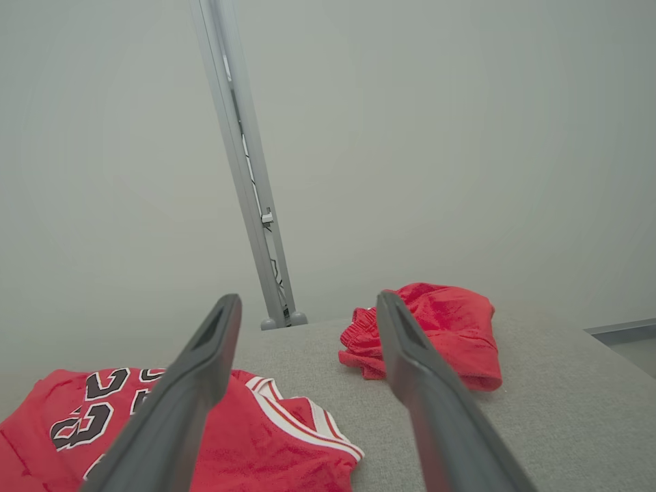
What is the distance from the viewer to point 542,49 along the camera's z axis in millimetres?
659

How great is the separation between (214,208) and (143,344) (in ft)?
1.303

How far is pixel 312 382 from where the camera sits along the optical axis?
36.5 cm

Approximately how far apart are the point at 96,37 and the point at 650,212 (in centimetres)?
121.2

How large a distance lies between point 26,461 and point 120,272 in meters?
0.528

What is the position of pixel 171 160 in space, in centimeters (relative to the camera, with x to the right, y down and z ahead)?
(-32.4, -17.7, 68.5)

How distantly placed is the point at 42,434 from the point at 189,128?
55.7cm

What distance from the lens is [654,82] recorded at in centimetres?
68.4

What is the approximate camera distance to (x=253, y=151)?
70.0 centimetres

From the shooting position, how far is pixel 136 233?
72.5 centimetres

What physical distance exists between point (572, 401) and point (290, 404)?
248 mm

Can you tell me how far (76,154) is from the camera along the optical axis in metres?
0.665

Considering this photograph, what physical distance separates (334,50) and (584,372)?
630 mm

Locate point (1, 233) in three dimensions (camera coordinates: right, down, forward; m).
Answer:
(-0.740, -0.029, 0.701)

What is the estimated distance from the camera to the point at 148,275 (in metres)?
0.757

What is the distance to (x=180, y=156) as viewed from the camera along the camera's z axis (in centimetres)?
68.4

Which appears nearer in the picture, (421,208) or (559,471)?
(559,471)

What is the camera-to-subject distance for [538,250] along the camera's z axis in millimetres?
801

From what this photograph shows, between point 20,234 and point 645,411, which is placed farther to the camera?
point 20,234

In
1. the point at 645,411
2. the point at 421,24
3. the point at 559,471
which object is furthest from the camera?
the point at 421,24

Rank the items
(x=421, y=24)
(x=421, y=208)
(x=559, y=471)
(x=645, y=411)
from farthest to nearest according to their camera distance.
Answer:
(x=421, y=208) > (x=421, y=24) > (x=645, y=411) > (x=559, y=471)

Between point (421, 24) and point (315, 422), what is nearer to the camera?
point (315, 422)

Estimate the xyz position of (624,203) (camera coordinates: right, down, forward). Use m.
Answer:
(0.647, -0.093, 0.766)
